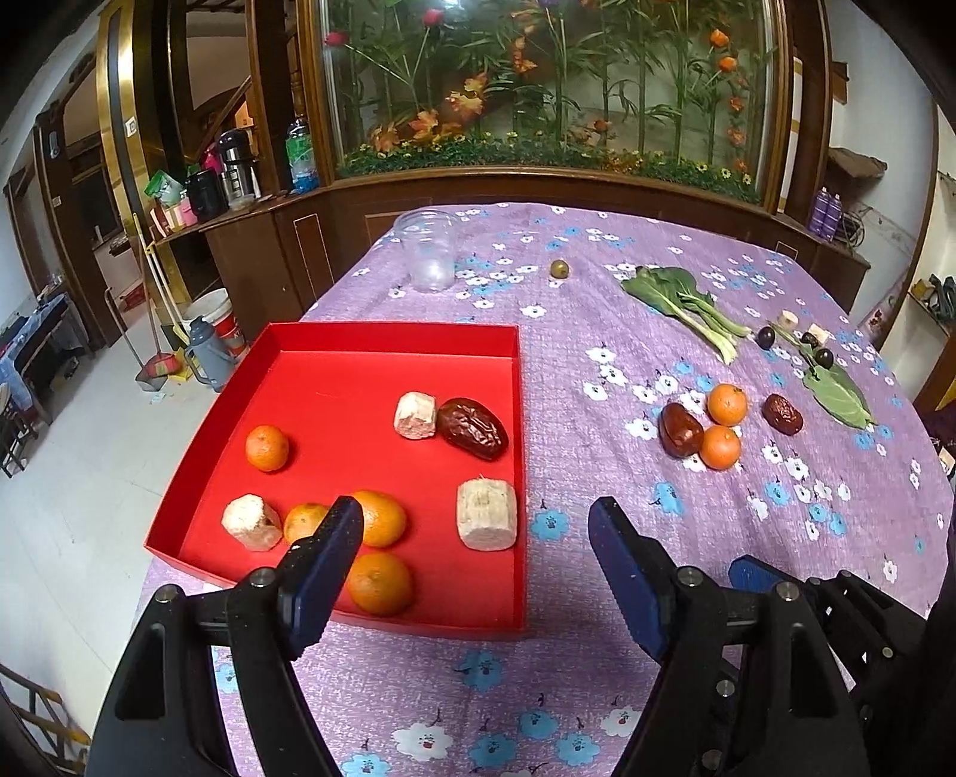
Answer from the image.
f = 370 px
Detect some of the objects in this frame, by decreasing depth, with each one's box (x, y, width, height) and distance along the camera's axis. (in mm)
white bucket: [186, 289, 60, 67]; 1427 mm
blue thermos flask: [184, 317, 53, 76]; 1368 mm
small green fruit: [550, 259, 20, 21]; 432 mm
clear plastic container: [393, 209, 65, 83]; 376 mm
green leafy vegetable: [621, 267, 129, 98]; 375 mm
red square tray: [145, 322, 381, 317]; 295 mm
brown dried date: [762, 394, 42, 42]; 244 mm
white yam piece: [394, 391, 43, 49]; 240 mm
brown dried date: [436, 397, 72, 64]; 239 mm
brown dried date: [659, 402, 45, 56]; 230 mm
white yam piece: [222, 494, 61, 57]; 184 mm
white yam piece: [456, 478, 61, 73]; 184 mm

